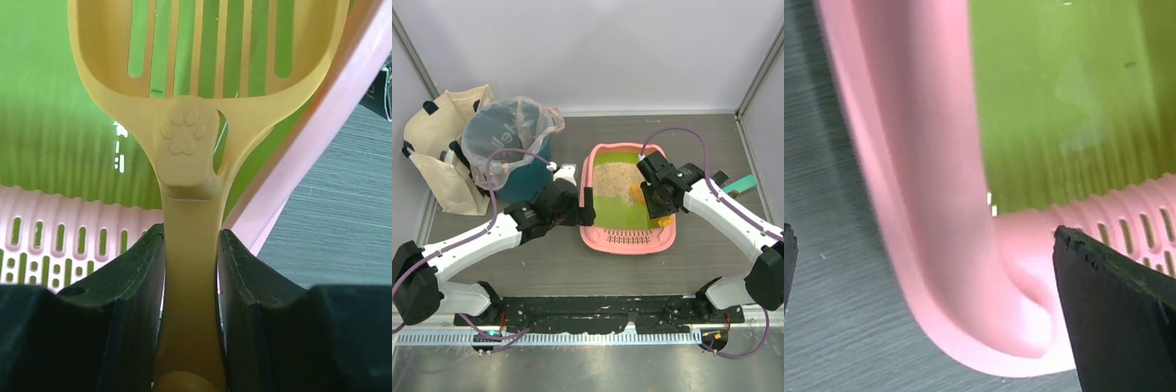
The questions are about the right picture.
Could you tell me how far to the left or right the litter box at (898,67) is from the fingers in centimeters? Format: JSON Count right as positive.
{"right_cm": -0.8}

From the tips of the fingers, how far forward along the approach axis is the litter box at (898,67) in centimeters? Format: JSON
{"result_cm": 4.9}

